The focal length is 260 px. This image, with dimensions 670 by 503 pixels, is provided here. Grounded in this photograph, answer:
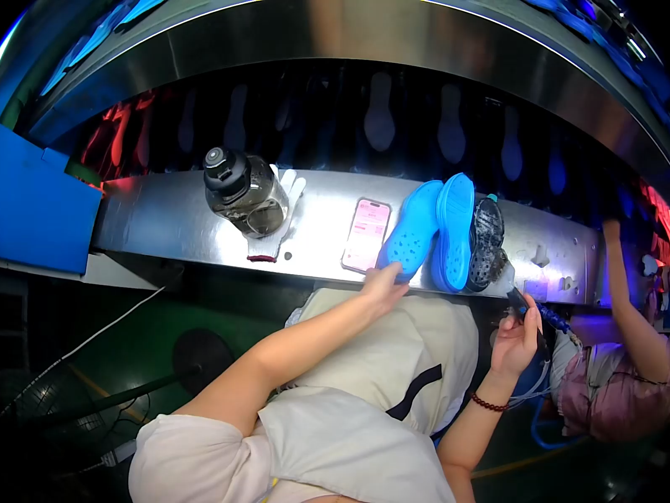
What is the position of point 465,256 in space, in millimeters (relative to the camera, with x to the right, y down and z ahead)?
(262, 7, 471)

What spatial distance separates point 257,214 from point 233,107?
356 mm

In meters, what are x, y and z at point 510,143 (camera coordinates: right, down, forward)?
(0.497, -0.312, 0.559)

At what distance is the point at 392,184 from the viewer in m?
0.542

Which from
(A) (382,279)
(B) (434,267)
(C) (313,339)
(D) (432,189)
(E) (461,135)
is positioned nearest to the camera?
(C) (313,339)

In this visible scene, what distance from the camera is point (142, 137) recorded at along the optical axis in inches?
25.04

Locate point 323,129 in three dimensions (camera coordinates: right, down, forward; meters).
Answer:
(-0.027, -0.323, 0.628)

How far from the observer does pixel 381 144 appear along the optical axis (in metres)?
0.601

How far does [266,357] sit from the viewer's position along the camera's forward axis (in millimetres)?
314

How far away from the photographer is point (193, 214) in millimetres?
567

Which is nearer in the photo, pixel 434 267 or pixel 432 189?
pixel 434 267

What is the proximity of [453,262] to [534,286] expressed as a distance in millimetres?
256

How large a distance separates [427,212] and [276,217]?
1.007ft

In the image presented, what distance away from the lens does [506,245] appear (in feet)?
1.672

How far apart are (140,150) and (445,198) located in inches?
36.59

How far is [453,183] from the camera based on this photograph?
0.479 m

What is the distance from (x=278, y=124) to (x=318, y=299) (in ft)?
1.478

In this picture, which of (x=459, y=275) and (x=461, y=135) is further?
(x=461, y=135)

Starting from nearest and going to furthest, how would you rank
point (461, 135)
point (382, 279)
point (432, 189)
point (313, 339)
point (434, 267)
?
1. point (313, 339)
2. point (382, 279)
3. point (434, 267)
4. point (432, 189)
5. point (461, 135)

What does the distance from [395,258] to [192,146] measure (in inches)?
25.81

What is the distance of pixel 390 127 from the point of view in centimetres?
59.4

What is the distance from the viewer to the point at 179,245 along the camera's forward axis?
54.9 cm

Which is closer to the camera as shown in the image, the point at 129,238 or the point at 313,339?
the point at 313,339
